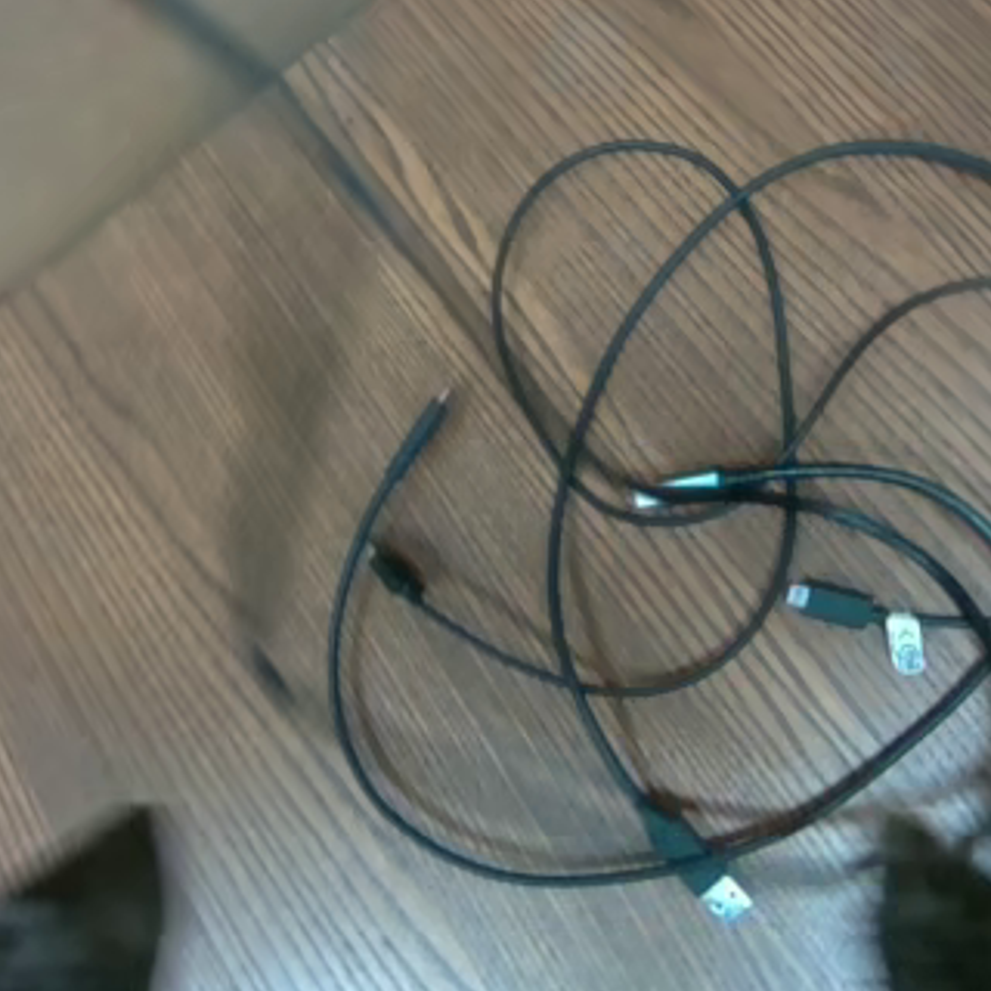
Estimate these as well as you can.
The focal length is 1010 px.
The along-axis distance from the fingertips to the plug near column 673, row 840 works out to 18.8 centimetres.
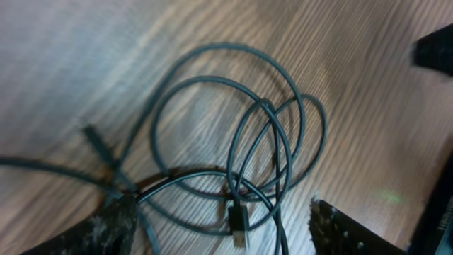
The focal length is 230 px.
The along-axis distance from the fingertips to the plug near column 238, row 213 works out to 5.9 centimetres.
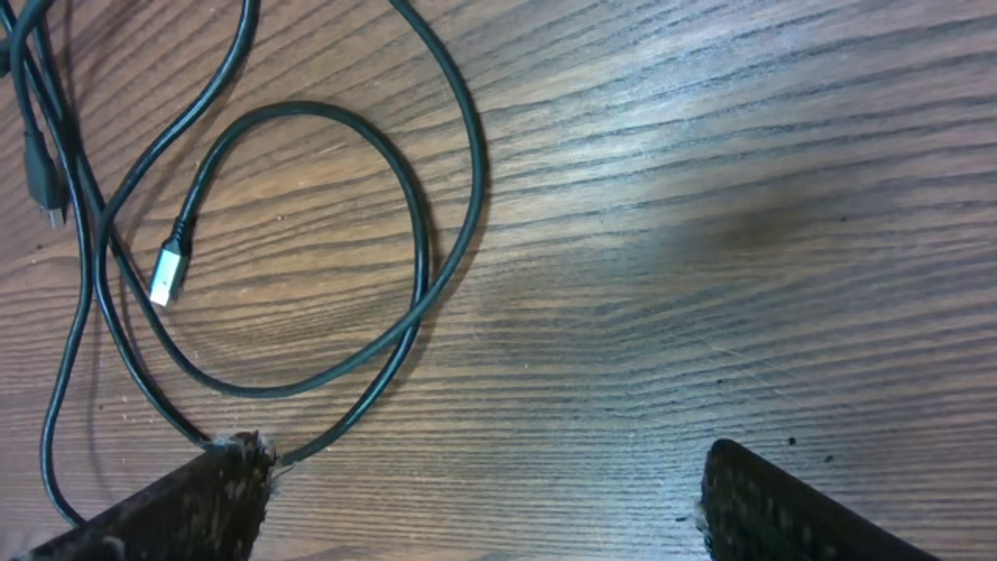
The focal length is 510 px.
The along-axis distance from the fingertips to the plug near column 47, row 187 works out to 16.0 centimetres.
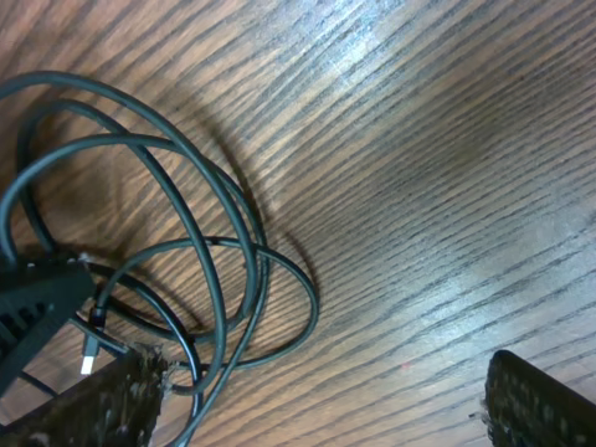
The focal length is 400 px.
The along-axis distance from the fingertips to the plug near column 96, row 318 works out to 8.1 centimetres.
